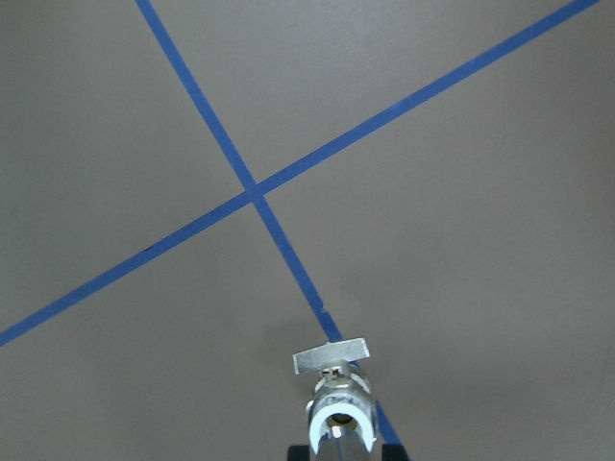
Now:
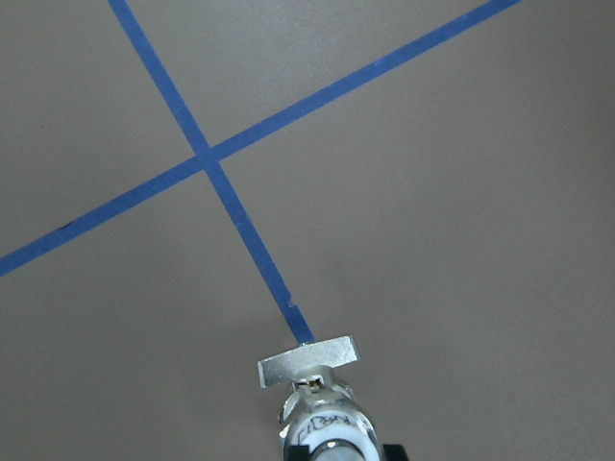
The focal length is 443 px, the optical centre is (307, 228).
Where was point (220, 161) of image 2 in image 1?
[265, 195]
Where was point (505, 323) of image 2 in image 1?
[501, 327]
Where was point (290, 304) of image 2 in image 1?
[323, 311]
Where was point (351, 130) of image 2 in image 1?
[371, 166]
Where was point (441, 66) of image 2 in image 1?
[450, 107]
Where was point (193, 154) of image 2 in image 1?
[243, 189]
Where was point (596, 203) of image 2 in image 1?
[586, 224]
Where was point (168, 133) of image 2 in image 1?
[223, 173]
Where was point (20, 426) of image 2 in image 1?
[122, 399]
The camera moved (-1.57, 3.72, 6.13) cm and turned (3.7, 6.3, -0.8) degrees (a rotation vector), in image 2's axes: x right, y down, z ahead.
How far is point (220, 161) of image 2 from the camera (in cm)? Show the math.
Same point in image 1: (265, 195)
Lens distortion: small
Without the rotation = (265, 195) rotated by (-3.7, -6.3, 0.8) degrees = (216, 222)
Parallax in y = 222 - 161 = 61 px
Pixels from centre = 222 - 228 = -6 px
Depth = (focal length * move down - pixels from centre * move ahead) / parallax = (443 * 3.72 - (-6) * 6.13) / 61 = (1647.96 - (-36.78)) / 61 = 1684.74 / 61 = 27.6 cm
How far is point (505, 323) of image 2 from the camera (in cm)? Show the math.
Same point in image 1: (501, 327)
Lens distortion: small
Without the rotation = (501, 327) rotated by (-3.7, -6.3, 0.8) degrees = (446, 355)
Parallax in x = 446 - 505 = -59 px
Pixels from centre = 446 - 307 = 139 px
Depth = (focal length * move right - pixels from centre * move ahead) / parallax = (443 * (-1.57) - 139 * 6.13) / (-59) = (-695.51 - 852.07) / (-59) = -1547.58 / (-59) = 26.2 cm
